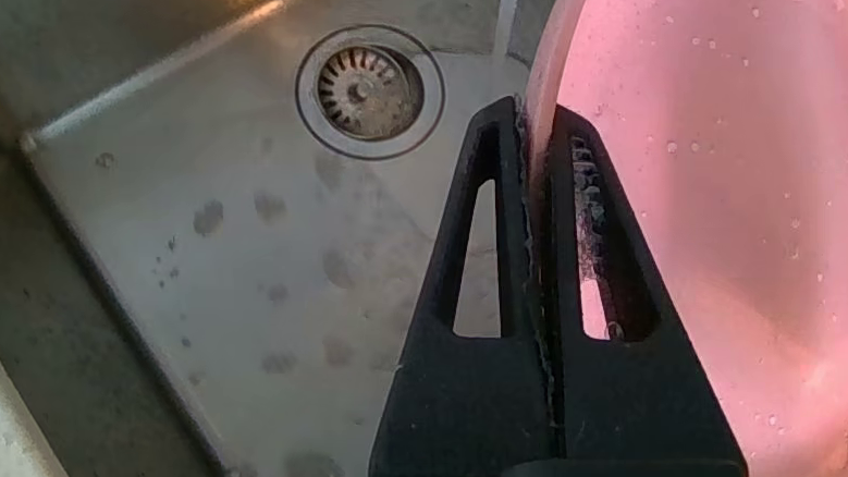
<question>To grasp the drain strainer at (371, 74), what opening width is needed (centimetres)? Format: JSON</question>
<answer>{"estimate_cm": 11.6}</answer>
